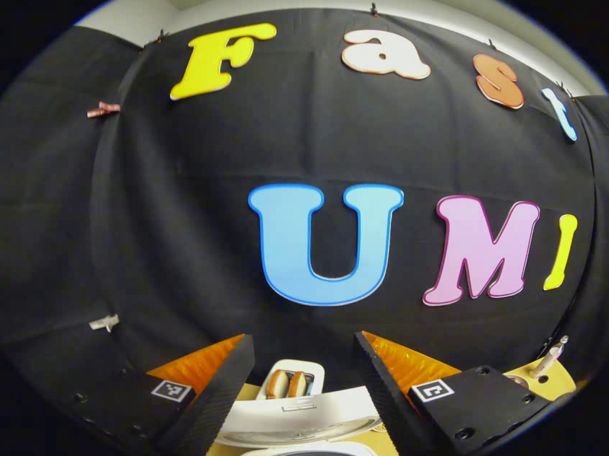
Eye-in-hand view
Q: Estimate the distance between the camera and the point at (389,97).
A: 435 millimetres
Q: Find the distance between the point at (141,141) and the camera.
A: 482 millimetres
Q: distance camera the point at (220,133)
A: 488 millimetres
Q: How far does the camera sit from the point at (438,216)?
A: 457 millimetres
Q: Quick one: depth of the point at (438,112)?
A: 420 millimetres
